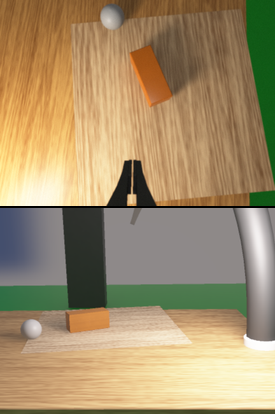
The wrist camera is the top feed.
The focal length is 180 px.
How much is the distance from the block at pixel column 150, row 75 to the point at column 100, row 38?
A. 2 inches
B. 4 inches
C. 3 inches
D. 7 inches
D
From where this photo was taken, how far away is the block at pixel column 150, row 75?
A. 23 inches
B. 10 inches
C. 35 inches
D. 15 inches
D
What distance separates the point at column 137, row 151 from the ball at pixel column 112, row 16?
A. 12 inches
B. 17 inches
A
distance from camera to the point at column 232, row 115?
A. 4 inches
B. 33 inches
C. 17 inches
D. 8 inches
C
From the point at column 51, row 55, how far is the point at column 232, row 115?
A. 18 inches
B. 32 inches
A
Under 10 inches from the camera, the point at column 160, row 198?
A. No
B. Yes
A
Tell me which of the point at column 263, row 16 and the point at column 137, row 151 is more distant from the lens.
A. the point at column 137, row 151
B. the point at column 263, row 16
B
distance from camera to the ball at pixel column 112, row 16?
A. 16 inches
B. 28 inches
A
